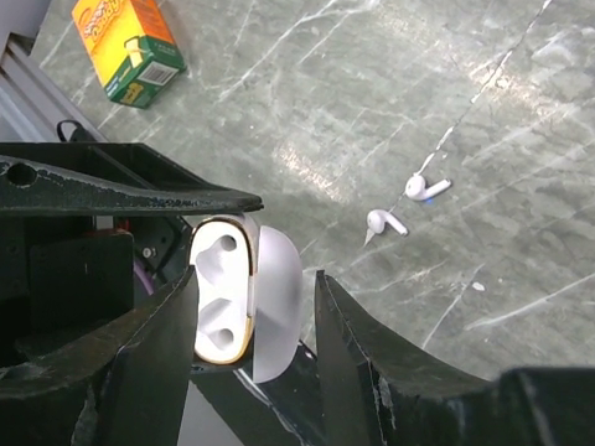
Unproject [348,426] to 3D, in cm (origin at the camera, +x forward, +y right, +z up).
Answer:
(8.2, 0.9, -3.4)

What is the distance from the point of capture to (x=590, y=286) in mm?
319

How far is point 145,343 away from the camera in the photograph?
0.295 feet

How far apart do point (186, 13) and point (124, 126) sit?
139 millimetres

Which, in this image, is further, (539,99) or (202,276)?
(539,99)

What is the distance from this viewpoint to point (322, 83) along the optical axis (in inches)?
16.10

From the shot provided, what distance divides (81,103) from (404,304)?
0.43m

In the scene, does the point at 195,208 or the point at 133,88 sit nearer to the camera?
the point at 195,208

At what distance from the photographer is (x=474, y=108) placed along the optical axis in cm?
35.1

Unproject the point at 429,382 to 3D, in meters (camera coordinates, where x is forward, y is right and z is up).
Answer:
(0.069, 0.019, -0.022)

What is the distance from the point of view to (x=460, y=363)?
0.36 metres

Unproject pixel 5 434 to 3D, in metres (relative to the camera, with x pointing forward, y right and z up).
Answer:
(0.048, -0.030, -0.022)

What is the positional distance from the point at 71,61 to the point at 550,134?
0.52 metres

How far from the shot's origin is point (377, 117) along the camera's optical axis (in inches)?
15.21

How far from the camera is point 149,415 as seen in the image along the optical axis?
3.67 inches

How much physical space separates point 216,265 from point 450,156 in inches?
9.75

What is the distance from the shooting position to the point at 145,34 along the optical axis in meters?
0.45

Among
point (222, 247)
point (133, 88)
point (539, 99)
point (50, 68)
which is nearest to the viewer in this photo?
point (222, 247)

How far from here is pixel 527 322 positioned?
0.34 meters

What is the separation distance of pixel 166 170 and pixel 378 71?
0.780 feet

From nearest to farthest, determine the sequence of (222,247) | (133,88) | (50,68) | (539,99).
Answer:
(222,247) → (539,99) → (133,88) → (50,68)

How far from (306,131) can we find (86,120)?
0.961ft

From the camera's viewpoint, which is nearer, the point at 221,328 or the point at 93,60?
the point at 221,328
